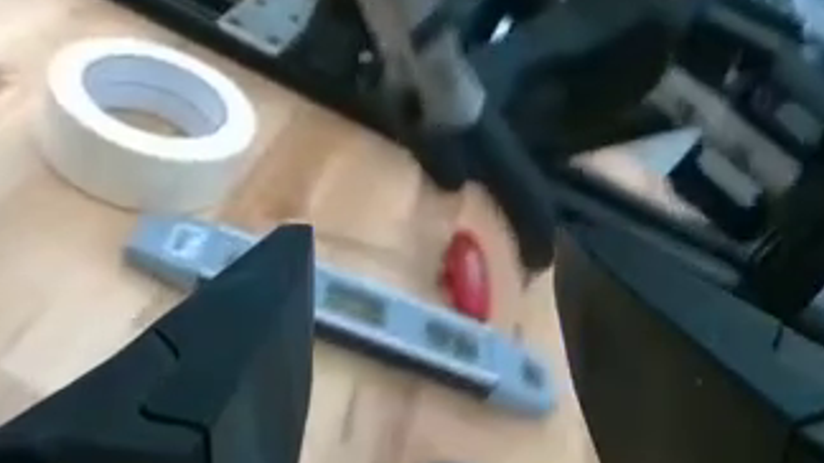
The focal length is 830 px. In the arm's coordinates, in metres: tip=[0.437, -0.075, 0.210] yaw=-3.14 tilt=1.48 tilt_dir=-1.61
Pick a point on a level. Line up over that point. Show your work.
Level: pixel (344, 311)
Spot straight below the gripper: below the picture
Gap right in the picture ≈ 0.062 m
Gap up in the picture ≈ 0.234 m
Picture right, in the arm's axes = (cos(yaw), sin(yaw)) = (cos(-3.14), sin(-3.14)) = (-1.000, -0.002)
Picture up, in the arm's axes = (-sin(yaw), cos(yaw)) = (0.002, -1.000)
Move = gap right × picture right + gap up × picture up = 0.062 × (-1.000, -0.002) + 0.234 × (0.002, -1.000) = (-0.062, -0.234) m
Target = tip + move = (0.437, -0.075) + (-0.062, -0.234) = (0.375, -0.309) m
Length of the move = √((-0.062)² + (-0.234)²) = 0.242 m
Already lined up (within 0.02 m)? 0.242 ≥ 0.02, so no
